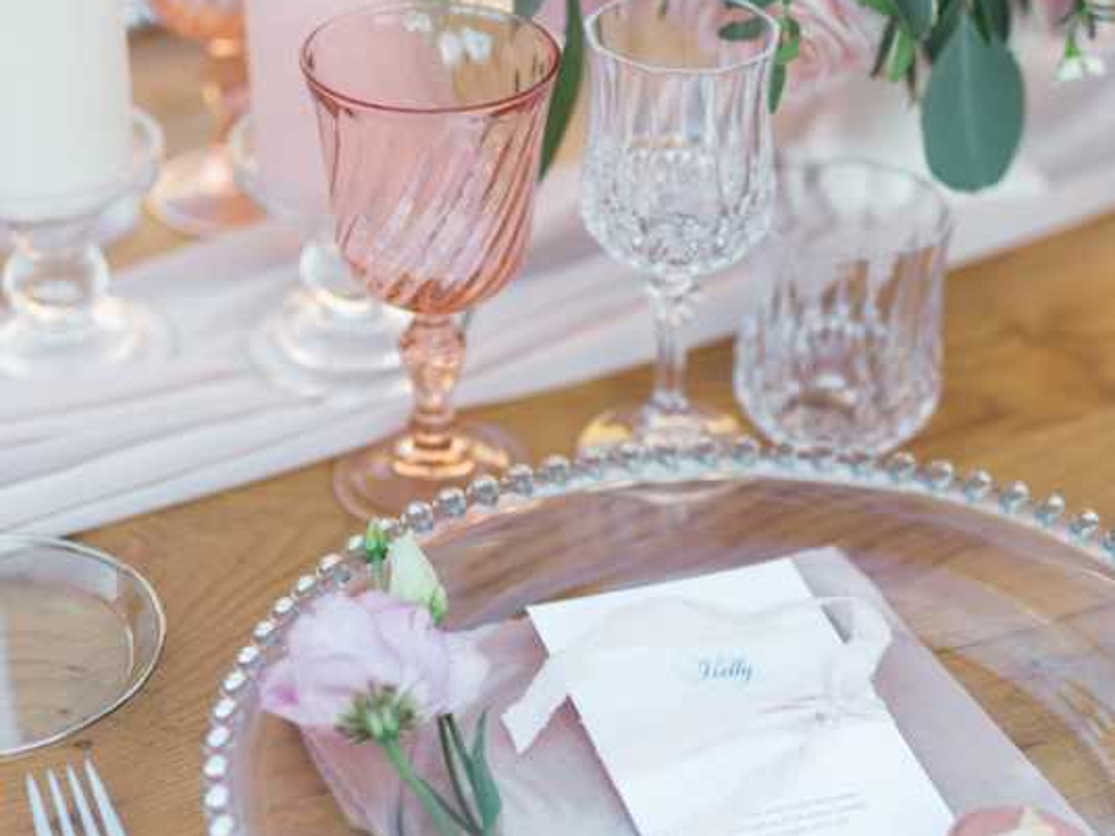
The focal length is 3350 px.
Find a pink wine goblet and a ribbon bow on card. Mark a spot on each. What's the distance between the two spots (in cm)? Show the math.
Pink wine goblet: at (431, 204), depth: about 106.1 cm
Ribbon bow on card: at (733, 706), depth: about 96.9 cm
Offset across the image: about 17.9 cm
Depth offset = 106.1 - 96.9 = 9.2 cm
Total distance = sqrt(offset across the image^2 + depth offset^2) = sqrt(17.9^2 + 9.2^2) = 20.1 cm
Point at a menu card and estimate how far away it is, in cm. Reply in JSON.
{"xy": [787, 820], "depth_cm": 93.4}
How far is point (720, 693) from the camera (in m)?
0.974
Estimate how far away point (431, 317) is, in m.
1.102
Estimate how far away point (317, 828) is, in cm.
92.8
